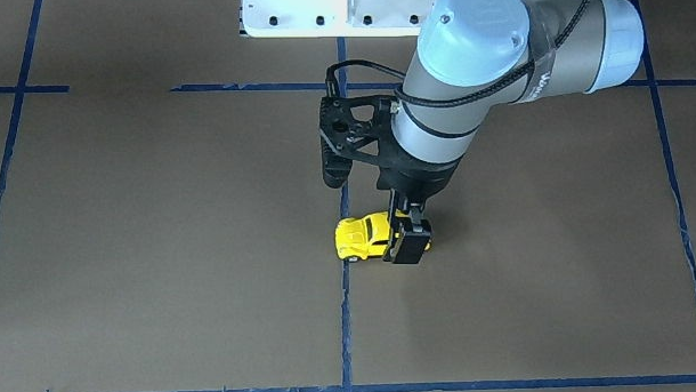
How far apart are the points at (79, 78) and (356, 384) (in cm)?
52.8
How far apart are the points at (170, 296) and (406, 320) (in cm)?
26.3
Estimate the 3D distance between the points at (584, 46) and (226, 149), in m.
0.485
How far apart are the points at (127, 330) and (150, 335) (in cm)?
2.6
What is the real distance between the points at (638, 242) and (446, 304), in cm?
24.2
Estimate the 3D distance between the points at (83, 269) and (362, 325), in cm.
31.7
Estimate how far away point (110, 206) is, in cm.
91.5
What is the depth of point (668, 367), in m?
0.857
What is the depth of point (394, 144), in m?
0.702
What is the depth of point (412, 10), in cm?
102.9
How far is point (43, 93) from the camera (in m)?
0.969
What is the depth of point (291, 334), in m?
0.858
